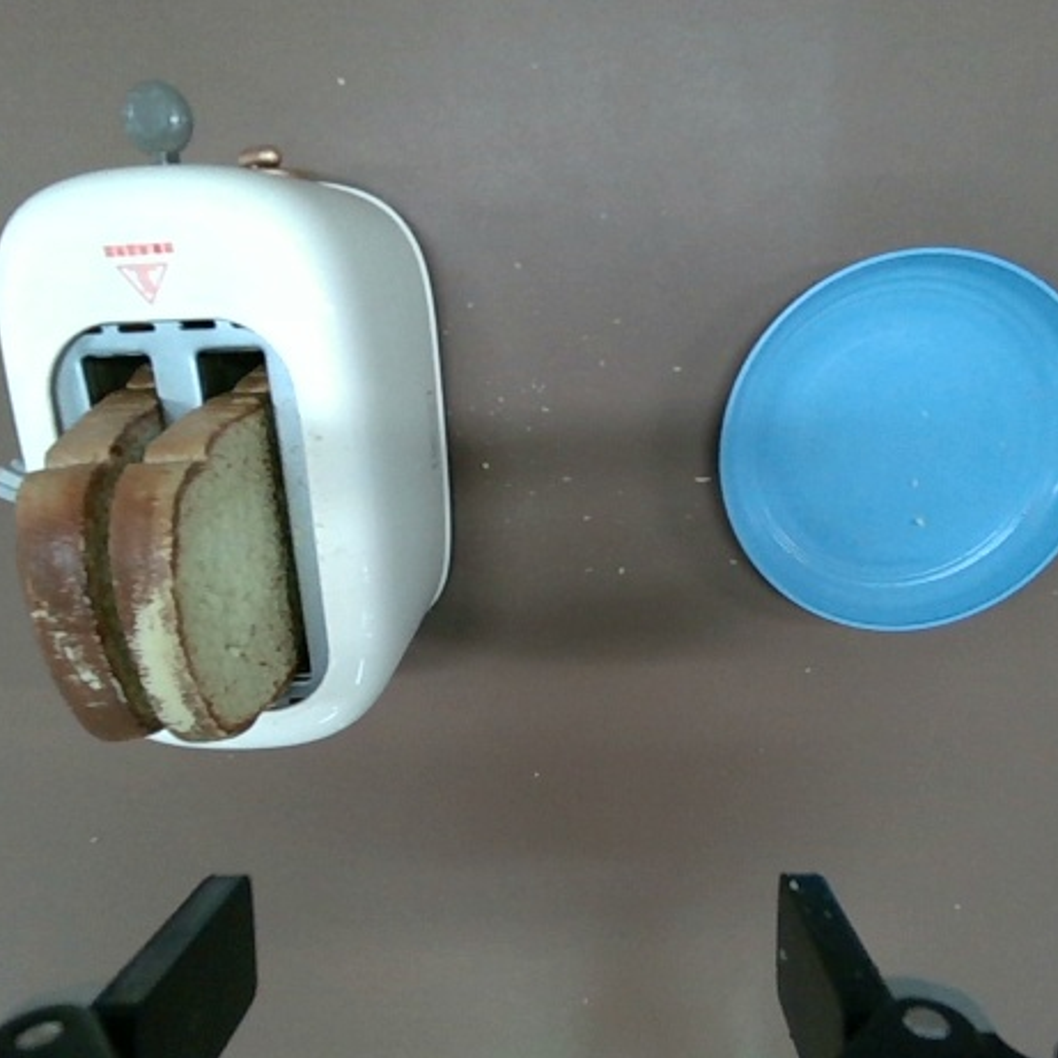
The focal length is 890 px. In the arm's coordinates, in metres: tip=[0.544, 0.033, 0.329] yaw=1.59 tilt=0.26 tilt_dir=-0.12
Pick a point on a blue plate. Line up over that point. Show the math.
Blue plate: pixel (921, 414)
Spot straight below the gripper: (575, 460)
Error right in the image: about 0.182 m
Error up in the image: about 0.023 m
Image right, in the arm's axes = (cos(yaw), sin(yaw)) = (cos(1.59), sin(1.59)) = (-0.019, 1.000)
Image up, in the arm's axes = (-sin(yaw), cos(yaw)) = (-1.000, -0.019)
Move = error right * image right + error up * image up = 0.182 * (-0.019, 1.000) + 0.023 * (-1.000, -0.019) = (-0.026, 0.182) m
New position = tip + move = (0.544, 0.033) + (-0.026, 0.182) = (0.518, 0.215) m
Length of the move = sqrt((-0.026)^2 + 0.182^2) = 0.184 m
Lined up to begin with (within 0.02 m)? 0.184 >= 0.02, so no
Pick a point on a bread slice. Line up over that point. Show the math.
Bread slice: pixel (196, 533)
Spot straight below the gripper: (575, 460)
Error right in the image: about -0.108 m
Error up in the image: about 0.031 m (measured in the arm's xy plane; from this camera angle, the point appears below the landing spot)
Image right, in the arm's axes = (cos(yaw), sin(yaw)) = (cos(1.59), sin(1.59)) = (-0.019, 1.000)
Image up, in the arm's axes = (-sin(yaw), cos(yaw)) = (-1.000, -0.019)
Move = error right * image right + error up * image up = -0.108 * (-0.019, 1.000) + 0.031 * (-1.000, -0.019) = (-0.029, -0.109) m
New position = tip + move = (0.544, 0.033) + (-0.029, -0.109) = (0.515, -0.076) m
Length of the move = sqrt((-0.029)^2 + (-0.109)^2) = 0.113 m
Lined up to begin with (within 0.02 m)? 0.113 >= 0.02, so no
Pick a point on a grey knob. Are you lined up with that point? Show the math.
Grey knob: pixel (157, 111)
Spot straight below the gripper: (575, 460)
Error right in the image: about -0.133 m
Error up in the image: about 0.158 m
Image right, in the arm's axes = (cos(yaw), sin(yaw)) = (cos(1.59), sin(1.59)) = (-0.019, 1.000)
Image up, in the arm's axes = (-sin(yaw), cos(yaw)) = (-1.000, -0.019)
Move = error right * image right + error up * image up = -0.133 * (-0.019, 1.000) + 0.158 * (-1.000, -0.019) = (-0.155, -0.136) m
New position = tip + move = (0.544, 0.033) + (-0.155, -0.136) = (0.389, -0.103) m
Length of the move = sqrt((-0.155)^2 + (-0.136)^2) = 0.206 m
Lined up (within 0.02 m)? 0.206 >= 0.02, so no
